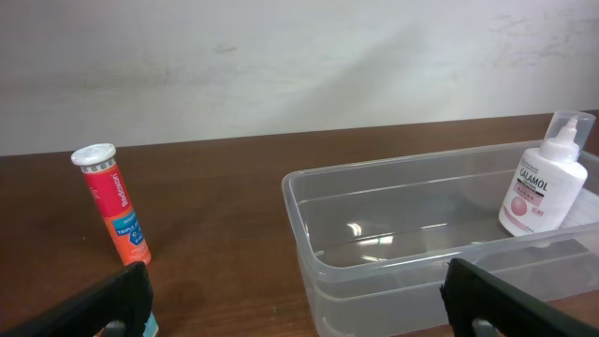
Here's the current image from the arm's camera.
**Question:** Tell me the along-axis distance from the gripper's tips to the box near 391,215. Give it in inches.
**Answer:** 8.5in

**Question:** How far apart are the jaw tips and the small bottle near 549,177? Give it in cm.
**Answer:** 32.7cm

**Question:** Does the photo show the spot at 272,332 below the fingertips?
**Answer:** Yes

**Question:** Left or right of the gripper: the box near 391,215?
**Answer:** Right

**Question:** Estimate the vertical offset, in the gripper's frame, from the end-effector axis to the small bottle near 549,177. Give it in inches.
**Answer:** Down 2.7in

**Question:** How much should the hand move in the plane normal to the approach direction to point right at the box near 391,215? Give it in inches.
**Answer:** Right 4.0in, then down 5.0in

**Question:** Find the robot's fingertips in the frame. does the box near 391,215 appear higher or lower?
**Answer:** Higher

